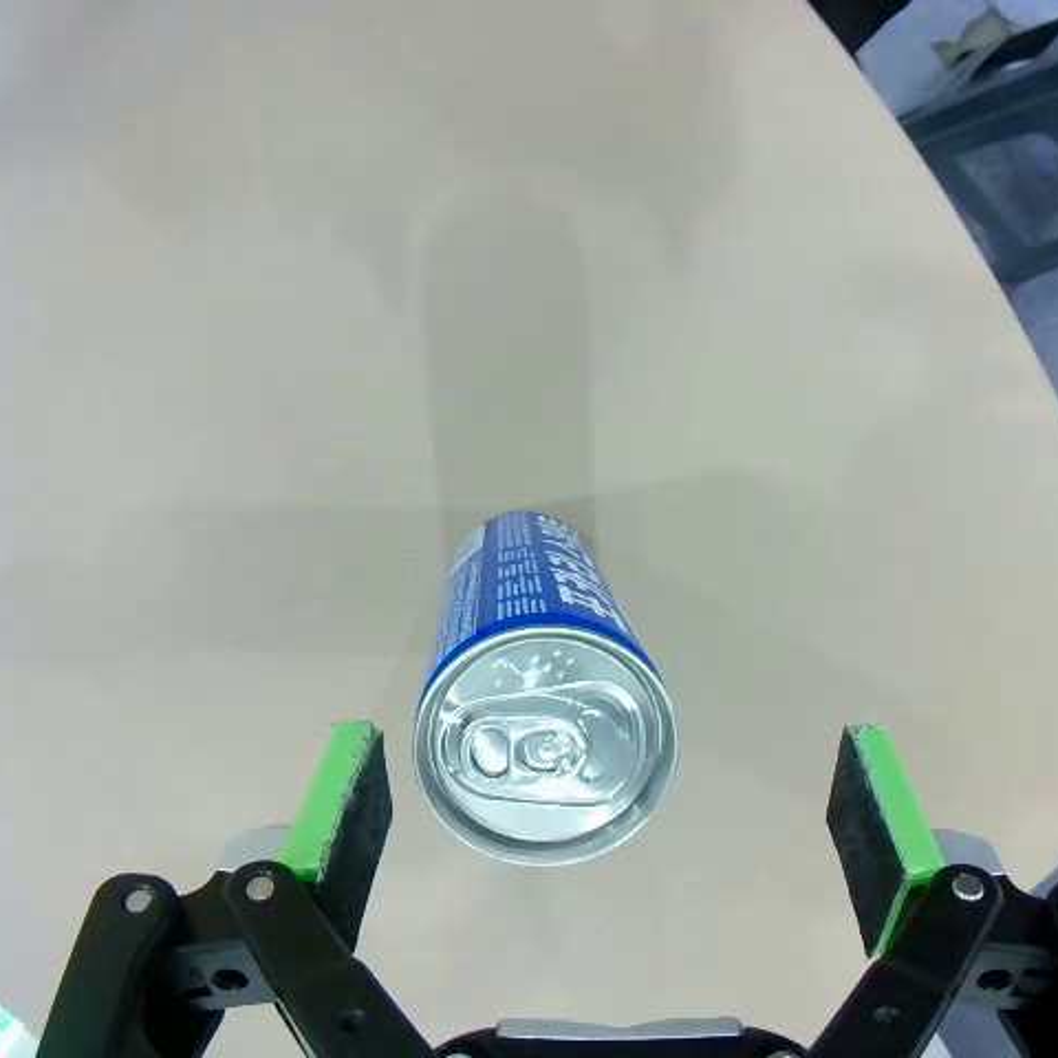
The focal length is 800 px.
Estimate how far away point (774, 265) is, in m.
0.267
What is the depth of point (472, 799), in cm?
15.5
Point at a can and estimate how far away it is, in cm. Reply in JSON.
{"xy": [547, 726], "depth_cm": 15.5}
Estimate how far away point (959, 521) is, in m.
0.297
